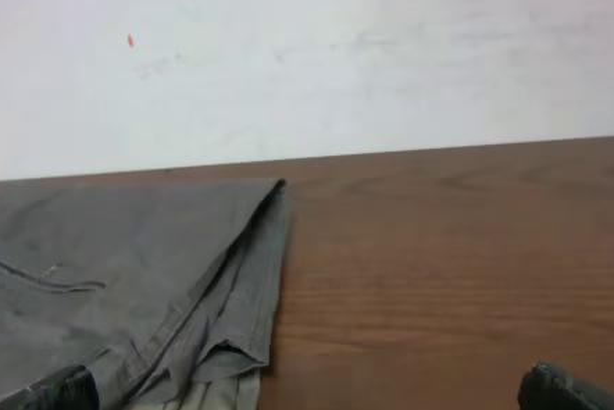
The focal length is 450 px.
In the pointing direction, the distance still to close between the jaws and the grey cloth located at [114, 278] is 19.4cm.
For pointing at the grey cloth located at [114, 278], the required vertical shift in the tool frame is down.
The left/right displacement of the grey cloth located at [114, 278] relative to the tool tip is 13.6cm to the left.
